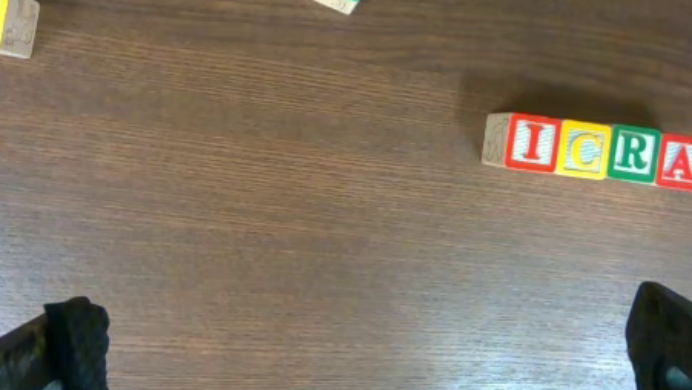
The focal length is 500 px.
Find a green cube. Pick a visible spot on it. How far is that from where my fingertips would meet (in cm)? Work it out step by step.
Where the fingertips would meet: pixel (346, 323), depth ≈ 9.5 cm
Green cube: pixel (635, 143), depth ≈ 27.5 cm
Ahead = object depth − fingertip depth = 27.5 − 9.5 = 18.0 cm
Right of the fingertips ≈ 15.9 cm
Down from the fingertips ≈ -3.6 cm
Distance = √(ahead² + right² + down²) = √(18.0² + 15.9² + (-3.6)²) = 24.3 cm
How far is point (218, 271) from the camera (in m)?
0.27
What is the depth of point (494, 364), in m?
0.30
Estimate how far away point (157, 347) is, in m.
0.27
